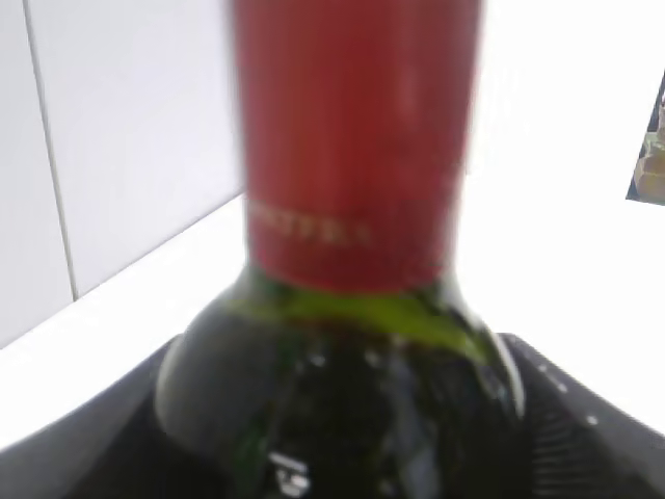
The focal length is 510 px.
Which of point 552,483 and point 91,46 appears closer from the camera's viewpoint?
point 552,483

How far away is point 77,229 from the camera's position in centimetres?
37.9

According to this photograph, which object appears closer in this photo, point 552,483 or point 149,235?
point 552,483

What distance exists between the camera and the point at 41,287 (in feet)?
1.164

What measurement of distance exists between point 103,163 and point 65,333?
0.127 m

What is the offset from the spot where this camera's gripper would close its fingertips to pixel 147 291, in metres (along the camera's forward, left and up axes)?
(0.267, 0.145, -0.011)

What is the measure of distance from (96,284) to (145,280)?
0.133ft

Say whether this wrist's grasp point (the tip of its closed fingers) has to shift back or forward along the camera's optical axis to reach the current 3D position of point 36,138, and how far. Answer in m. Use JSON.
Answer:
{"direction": "forward", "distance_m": 0.209}

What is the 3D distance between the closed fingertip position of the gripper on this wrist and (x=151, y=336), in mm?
251

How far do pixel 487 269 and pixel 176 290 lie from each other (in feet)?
0.833

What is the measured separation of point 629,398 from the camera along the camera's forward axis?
298 millimetres

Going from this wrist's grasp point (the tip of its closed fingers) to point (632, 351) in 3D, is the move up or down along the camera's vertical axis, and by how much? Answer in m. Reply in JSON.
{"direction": "down", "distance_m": 0.045}

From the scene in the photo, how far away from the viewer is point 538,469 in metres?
0.092

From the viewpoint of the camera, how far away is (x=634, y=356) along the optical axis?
33.6cm

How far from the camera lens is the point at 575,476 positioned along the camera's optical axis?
0.078m

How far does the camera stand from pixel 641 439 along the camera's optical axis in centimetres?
7.5

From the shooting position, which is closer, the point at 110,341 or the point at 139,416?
the point at 139,416

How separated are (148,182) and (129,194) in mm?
20

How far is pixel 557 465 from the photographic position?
85 mm

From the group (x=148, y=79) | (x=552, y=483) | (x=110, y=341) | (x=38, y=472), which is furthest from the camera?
(x=148, y=79)

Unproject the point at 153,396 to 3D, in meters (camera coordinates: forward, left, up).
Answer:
(0.090, 0.032, -0.028)

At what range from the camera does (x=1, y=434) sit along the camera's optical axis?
0.832 feet

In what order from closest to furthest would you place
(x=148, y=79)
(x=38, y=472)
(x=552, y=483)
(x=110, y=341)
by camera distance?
(x=38, y=472), (x=552, y=483), (x=110, y=341), (x=148, y=79)

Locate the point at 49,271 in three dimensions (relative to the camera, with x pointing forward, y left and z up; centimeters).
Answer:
(36.0, 20.0, -2.6)

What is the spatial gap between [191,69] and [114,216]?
142 mm

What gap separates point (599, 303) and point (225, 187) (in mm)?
357

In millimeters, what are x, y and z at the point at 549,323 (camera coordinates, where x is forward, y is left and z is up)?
(366, -152, -64)
